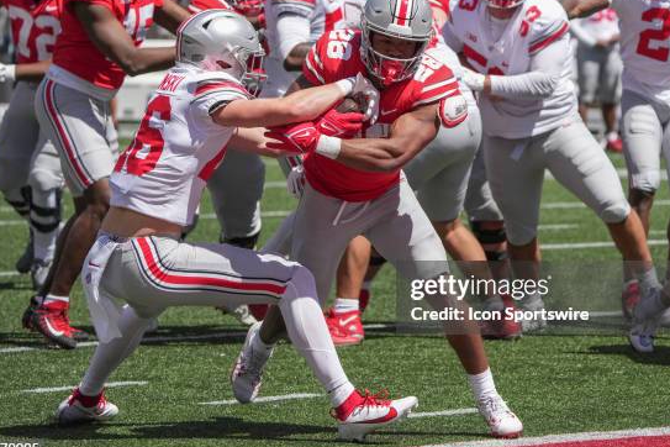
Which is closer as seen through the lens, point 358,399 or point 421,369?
point 358,399

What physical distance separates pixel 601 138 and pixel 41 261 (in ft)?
58.6

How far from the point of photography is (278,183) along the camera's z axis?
27.5 meters

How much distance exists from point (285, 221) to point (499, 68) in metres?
2.11

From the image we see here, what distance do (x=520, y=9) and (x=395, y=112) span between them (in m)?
3.29

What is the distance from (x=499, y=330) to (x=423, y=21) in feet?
13.1

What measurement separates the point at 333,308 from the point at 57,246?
135 cm

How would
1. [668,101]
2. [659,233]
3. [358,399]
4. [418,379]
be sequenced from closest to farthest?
1. [358,399]
2. [418,379]
3. [668,101]
4. [659,233]

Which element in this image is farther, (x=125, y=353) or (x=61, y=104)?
(x=61, y=104)

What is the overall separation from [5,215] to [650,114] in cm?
906

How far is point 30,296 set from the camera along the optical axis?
16.6 meters

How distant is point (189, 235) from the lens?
68.9 ft

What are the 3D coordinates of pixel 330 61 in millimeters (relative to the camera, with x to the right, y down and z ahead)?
(-17, -575, 10967)

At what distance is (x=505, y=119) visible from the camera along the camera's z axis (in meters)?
14.1

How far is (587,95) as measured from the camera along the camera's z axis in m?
33.0

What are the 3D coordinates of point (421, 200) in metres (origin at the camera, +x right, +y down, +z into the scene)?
(0.38, -0.10, 13.77)

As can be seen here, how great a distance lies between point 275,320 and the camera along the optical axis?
11.0 meters

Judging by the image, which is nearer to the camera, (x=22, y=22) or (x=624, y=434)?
(x=624, y=434)

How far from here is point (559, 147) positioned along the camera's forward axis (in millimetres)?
13978

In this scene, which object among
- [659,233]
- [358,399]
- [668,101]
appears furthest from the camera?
[659,233]

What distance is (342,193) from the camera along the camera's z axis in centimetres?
1090

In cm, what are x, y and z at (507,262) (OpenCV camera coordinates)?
(87, 19, 1553)

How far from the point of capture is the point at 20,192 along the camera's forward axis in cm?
1757
